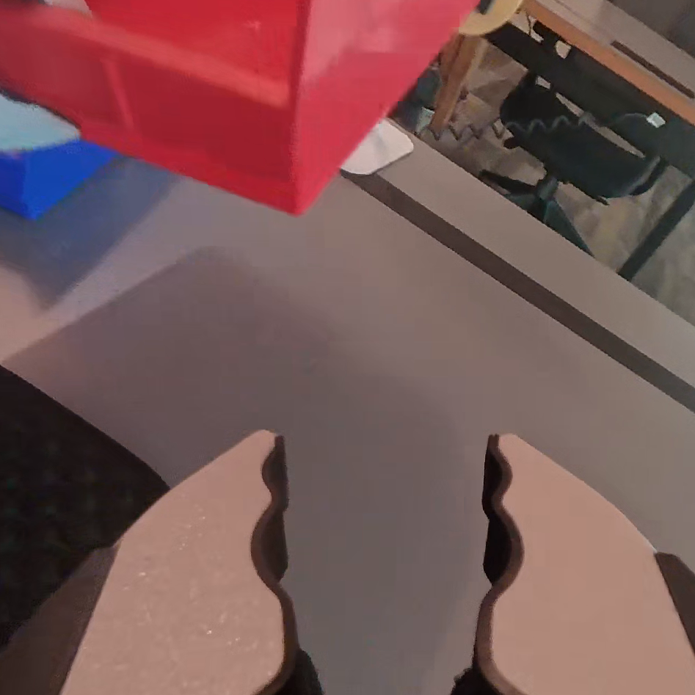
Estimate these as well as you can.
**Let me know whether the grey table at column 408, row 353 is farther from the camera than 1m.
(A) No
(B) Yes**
(A) No

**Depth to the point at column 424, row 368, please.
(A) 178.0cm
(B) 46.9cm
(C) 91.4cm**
(B) 46.9cm

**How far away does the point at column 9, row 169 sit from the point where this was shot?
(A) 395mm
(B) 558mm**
(A) 395mm

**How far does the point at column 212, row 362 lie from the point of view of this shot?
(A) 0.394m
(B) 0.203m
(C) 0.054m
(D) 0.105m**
(A) 0.394m

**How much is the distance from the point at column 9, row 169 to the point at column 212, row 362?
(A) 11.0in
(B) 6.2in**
(B) 6.2in

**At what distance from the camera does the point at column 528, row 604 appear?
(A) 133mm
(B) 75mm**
(B) 75mm

